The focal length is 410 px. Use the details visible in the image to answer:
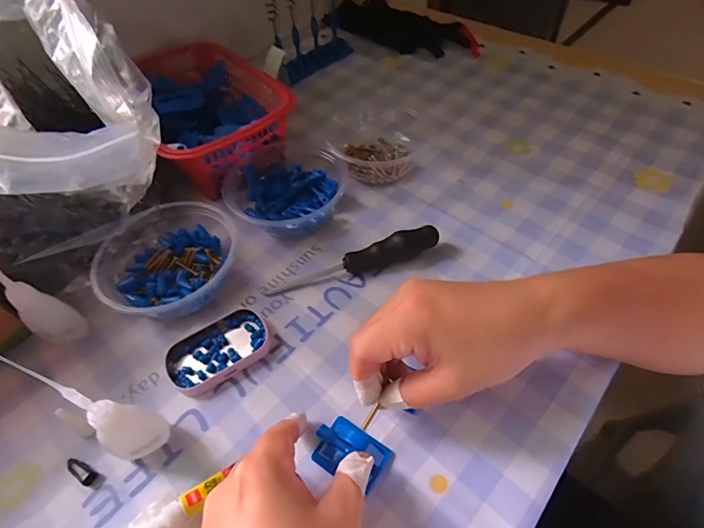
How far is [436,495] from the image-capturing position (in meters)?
0.260

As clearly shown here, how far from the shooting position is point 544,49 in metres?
0.585

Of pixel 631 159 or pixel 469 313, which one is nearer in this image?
pixel 469 313

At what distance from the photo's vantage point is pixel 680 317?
26.1cm

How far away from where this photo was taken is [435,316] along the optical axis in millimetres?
225

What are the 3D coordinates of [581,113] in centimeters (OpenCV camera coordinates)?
(27.5, -18.0, 49.4)

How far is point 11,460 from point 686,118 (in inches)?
27.87

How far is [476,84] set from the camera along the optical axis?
1.793 feet

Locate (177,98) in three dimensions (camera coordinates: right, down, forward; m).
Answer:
(-0.203, -0.193, 0.482)

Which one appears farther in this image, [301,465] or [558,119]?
[558,119]

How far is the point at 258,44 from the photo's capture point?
619 millimetres

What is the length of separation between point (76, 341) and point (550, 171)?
47.5cm

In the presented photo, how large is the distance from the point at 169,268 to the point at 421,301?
242 mm

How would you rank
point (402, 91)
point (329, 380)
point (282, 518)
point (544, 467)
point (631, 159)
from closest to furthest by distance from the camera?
point (282, 518) → point (544, 467) → point (329, 380) → point (631, 159) → point (402, 91)

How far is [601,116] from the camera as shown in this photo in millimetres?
487

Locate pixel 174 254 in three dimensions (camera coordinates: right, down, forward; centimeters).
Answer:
(-16.0, -0.8, 37.3)

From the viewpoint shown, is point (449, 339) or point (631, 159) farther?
point (631, 159)

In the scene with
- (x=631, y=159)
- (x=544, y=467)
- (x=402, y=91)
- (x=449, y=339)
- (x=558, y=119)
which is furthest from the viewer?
(x=402, y=91)

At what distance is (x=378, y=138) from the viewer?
0.478 meters

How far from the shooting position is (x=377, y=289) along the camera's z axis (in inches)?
14.13

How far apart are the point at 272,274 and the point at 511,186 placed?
0.845ft

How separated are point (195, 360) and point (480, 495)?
0.225 meters

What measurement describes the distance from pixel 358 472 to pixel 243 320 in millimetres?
158
